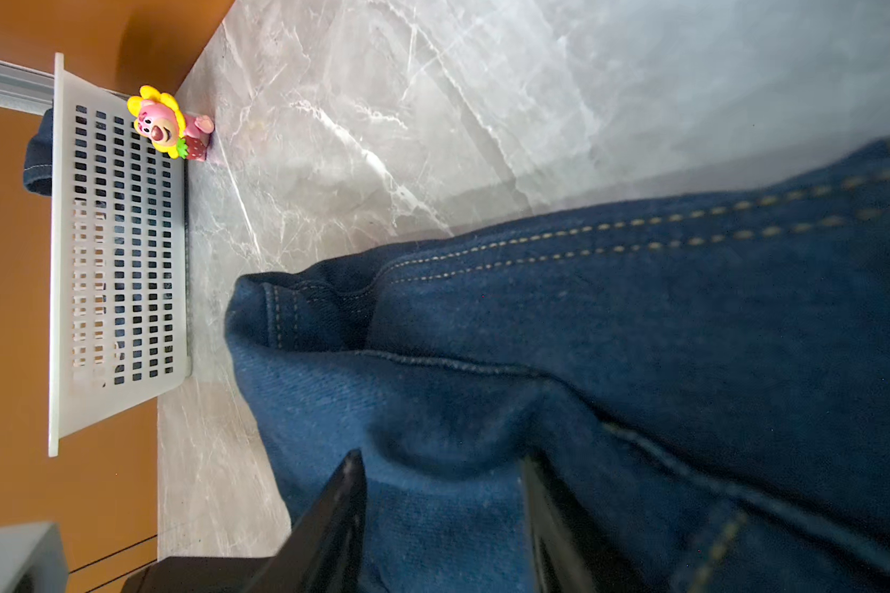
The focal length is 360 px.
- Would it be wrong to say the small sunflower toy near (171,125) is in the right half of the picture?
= yes
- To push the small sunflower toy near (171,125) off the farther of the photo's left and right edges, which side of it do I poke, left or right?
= left
